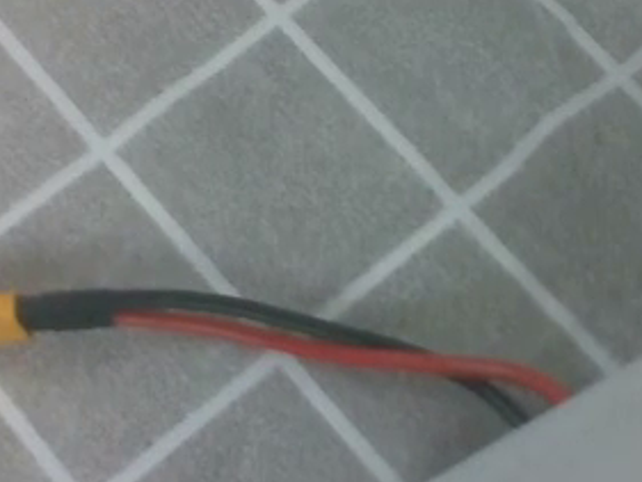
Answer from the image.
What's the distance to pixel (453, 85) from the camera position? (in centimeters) around 23.8 cm
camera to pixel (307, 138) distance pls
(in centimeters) around 23.7 cm
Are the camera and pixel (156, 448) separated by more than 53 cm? no
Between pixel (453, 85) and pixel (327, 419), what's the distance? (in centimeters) around 6.2 cm
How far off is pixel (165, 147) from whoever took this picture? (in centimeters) around 23.9 cm
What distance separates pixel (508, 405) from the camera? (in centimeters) around 21.7 cm
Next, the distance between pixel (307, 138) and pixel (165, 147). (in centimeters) around 2.4 cm
